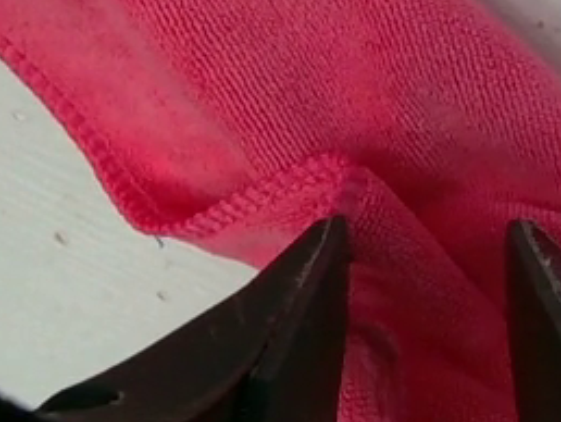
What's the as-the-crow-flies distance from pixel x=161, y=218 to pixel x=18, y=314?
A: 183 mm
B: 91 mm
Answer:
B: 91 mm
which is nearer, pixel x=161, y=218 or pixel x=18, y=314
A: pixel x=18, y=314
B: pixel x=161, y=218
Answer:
B: pixel x=161, y=218
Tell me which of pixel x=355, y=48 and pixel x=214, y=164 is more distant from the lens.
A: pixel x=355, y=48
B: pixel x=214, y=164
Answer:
B: pixel x=214, y=164
